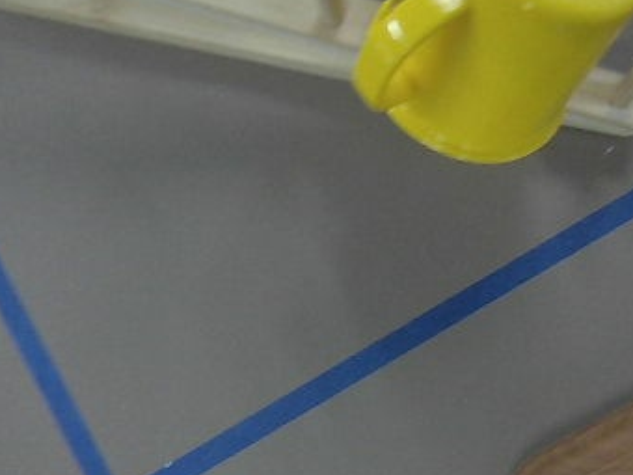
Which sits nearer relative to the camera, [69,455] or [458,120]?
[458,120]

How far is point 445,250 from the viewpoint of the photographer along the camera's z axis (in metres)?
0.34

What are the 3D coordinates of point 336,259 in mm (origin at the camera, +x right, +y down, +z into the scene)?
(8, 9, 349)

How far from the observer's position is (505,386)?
0.34m

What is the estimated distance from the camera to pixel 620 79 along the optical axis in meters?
0.32

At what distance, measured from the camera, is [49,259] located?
0.36 m

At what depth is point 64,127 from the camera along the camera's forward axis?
365 mm

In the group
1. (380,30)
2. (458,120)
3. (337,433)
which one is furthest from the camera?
(337,433)

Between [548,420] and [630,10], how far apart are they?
0.542ft

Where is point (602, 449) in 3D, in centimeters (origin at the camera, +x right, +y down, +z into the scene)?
(10.8, 8.0, 31.9)

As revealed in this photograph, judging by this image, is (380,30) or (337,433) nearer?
(380,30)

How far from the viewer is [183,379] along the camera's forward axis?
351 millimetres

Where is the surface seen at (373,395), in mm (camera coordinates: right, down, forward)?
(23, 63, 342)

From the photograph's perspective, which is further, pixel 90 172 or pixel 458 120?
pixel 90 172

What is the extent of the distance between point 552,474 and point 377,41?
0.580ft

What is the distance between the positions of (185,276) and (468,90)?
148 millimetres

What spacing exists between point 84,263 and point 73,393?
53 millimetres

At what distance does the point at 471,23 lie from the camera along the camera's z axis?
245 millimetres

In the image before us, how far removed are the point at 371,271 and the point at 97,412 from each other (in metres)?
0.12

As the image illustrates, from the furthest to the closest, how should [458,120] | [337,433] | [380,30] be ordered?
[337,433] → [458,120] → [380,30]

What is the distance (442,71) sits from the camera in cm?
26.4

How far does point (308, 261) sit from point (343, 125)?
0.06 m

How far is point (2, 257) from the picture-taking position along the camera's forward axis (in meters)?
0.36
